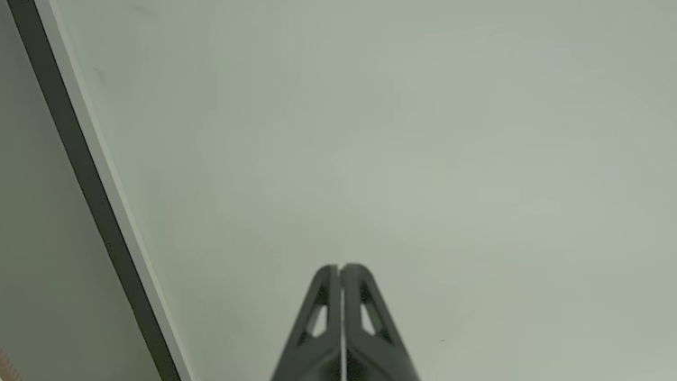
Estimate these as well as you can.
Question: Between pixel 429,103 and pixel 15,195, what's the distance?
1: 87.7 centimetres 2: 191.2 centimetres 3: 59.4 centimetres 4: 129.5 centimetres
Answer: 3

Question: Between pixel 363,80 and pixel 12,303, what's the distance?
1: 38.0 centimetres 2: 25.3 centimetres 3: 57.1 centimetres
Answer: 3

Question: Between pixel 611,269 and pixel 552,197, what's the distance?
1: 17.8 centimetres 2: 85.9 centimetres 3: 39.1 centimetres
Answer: 1

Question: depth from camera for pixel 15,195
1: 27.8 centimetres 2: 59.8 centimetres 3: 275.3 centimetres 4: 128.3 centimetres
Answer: 2

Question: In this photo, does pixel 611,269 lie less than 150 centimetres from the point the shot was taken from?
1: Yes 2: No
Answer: 1

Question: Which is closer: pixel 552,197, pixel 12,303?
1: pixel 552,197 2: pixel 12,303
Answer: 2

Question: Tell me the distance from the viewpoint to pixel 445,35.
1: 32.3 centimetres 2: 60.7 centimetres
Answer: 2

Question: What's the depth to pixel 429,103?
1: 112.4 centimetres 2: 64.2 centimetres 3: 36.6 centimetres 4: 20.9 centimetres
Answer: 2

